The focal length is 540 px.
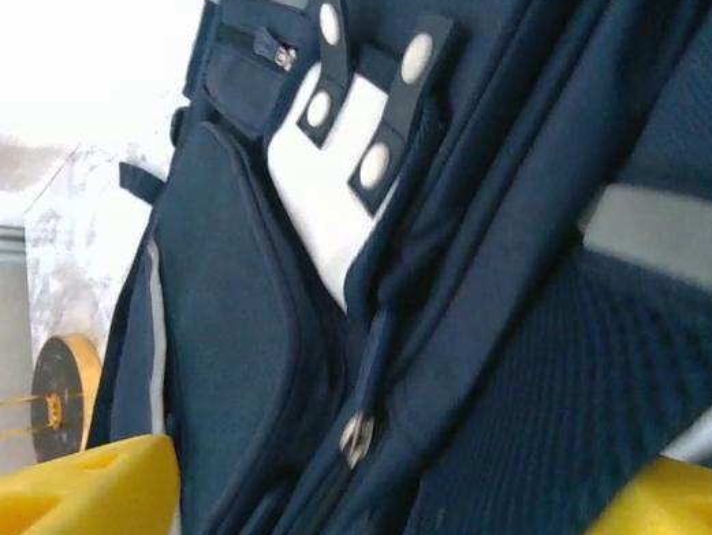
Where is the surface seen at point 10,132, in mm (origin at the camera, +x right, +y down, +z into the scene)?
(-357, -140, 559)

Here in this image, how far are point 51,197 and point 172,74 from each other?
0.976 ft

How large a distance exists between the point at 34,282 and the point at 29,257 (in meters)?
0.04

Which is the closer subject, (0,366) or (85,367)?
(85,367)

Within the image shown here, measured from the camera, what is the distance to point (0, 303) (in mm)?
732

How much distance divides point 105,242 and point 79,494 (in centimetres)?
51.7

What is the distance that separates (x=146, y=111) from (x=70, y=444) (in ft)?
1.07

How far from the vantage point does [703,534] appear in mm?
61

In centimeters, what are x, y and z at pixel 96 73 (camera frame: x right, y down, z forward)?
(-24.4, -18.3, 50.7)

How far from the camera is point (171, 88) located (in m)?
0.46

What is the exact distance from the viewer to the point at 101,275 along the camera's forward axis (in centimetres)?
54.1

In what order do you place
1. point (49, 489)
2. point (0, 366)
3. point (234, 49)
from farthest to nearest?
point (0, 366)
point (234, 49)
point (49, 489)

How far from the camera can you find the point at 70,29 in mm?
451

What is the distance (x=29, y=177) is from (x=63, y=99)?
169 millimetres

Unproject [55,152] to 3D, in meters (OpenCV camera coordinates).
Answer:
(-0.339, -0.130, 0.611)

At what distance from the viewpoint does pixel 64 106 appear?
54.0 cm

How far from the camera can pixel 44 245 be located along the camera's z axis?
0.67m

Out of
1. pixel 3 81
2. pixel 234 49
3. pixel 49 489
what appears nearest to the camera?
pixel 49 489

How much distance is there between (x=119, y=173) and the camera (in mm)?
489

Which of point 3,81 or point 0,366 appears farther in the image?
point 0,366

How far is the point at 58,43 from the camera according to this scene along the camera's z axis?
46.0 centimetres

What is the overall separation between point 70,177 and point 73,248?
8.4 cm
